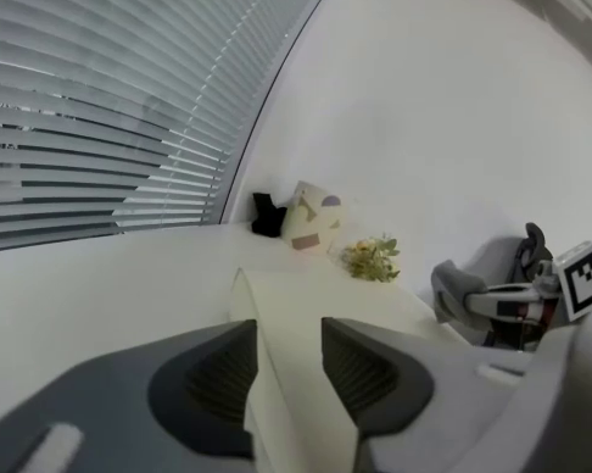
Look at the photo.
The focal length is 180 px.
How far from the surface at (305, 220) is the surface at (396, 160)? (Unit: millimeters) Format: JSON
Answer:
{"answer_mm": 400}
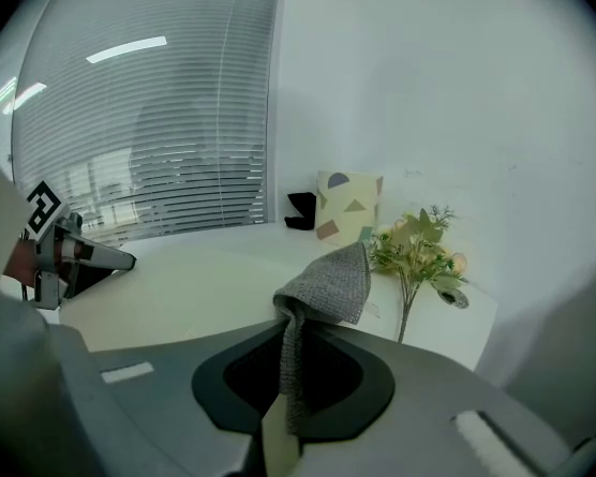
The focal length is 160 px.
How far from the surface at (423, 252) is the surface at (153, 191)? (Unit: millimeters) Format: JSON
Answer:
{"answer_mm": 732}
